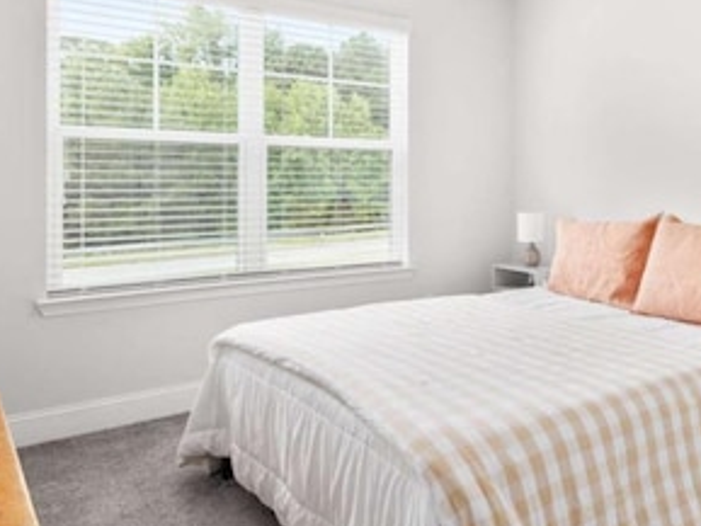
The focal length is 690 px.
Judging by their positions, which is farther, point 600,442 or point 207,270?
point 207,270

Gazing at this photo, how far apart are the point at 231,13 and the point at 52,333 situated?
1.78 metres

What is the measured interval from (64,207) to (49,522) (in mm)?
1424

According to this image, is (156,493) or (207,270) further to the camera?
(207,270)

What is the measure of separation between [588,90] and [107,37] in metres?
2.61

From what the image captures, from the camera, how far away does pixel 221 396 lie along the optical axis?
2.87 m

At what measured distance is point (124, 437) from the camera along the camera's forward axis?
3.56 m

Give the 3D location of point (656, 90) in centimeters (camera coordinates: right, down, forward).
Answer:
(170, -96, 356)

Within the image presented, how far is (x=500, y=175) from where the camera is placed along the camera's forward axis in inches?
184

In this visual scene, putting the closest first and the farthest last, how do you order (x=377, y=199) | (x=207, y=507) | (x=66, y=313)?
(x=207, y=507)
(x=66, y=313)
(x=377, y=199)

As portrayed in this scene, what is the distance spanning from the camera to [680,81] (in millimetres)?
3420

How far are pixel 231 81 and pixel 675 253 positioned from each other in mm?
2436

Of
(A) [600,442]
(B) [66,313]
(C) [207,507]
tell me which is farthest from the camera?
(B) [66,313]

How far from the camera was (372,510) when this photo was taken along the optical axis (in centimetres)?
178

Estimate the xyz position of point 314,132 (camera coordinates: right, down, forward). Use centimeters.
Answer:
(-18, -76, 408)

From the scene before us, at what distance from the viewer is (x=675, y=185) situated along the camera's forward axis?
349cm

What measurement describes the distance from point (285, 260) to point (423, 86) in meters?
1.39

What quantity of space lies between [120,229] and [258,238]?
67 centimetres

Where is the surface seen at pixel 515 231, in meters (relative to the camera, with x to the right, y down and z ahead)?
(1.15, -0.22, 4.68)

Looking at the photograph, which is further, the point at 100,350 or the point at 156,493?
the point at 100,350

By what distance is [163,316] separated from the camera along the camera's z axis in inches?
150

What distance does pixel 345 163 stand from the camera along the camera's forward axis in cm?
420

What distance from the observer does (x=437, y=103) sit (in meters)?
4.40
